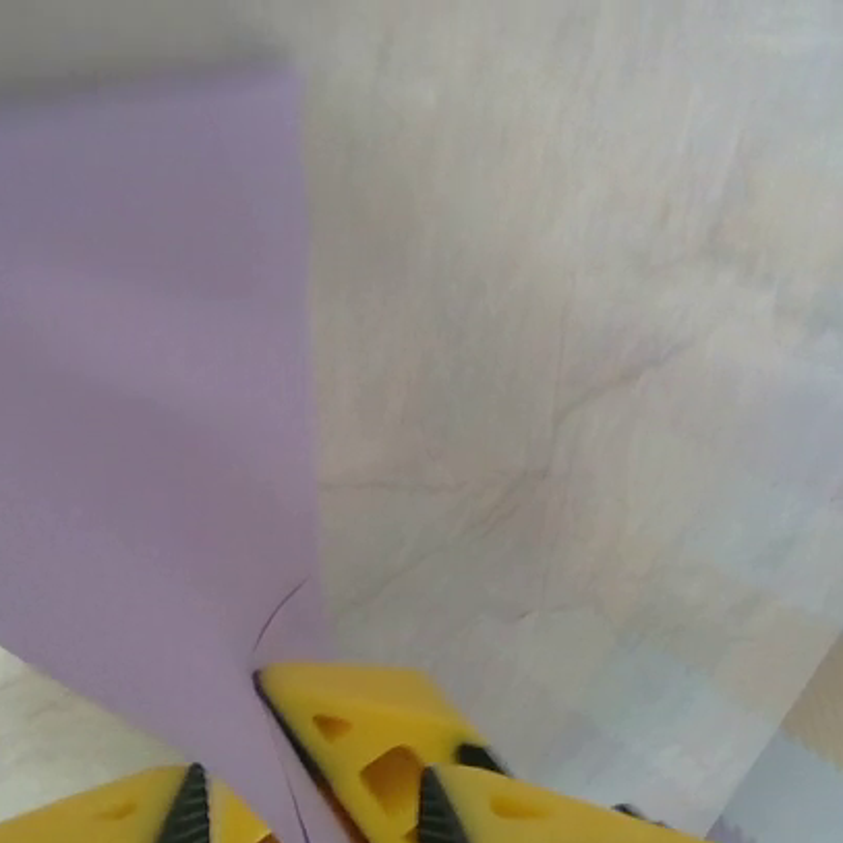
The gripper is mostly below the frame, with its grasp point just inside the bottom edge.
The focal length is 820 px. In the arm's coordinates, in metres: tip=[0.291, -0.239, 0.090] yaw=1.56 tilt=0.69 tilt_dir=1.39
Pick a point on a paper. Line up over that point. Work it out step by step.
Paper: at (19, 326)
Going straight down, the gripper lands at: (47, 534)
Error right in the picture ≈ 0.003 m
Error up in the picture ≈ 0.037 m
Picture right, in the arm's axes = (cos(yaw), sin(yaw)) = (cos(1.56), sin(1.56)) = (0.011, 1.000)
Picture up, in the arm's axes = (-sin(yaw), cos(yaw)) = (-1.000, 0.011)
Move = error right * picture right + error up * picture up = 0.003 * (0.011, 1.000) + 0.037 * (-1.000, 0.011) = (-0.037, 0.003) m
Target = tip + move = (0.291, -0.239) + (-0.037, 0.003) = (0.254, -0.236) m
Length of the move = sqrt((-0.037)^2 + 0.003^2) = 0.037 m
Lined up before moving (within 0.02 m)? 0.037 >= 0.02, so no
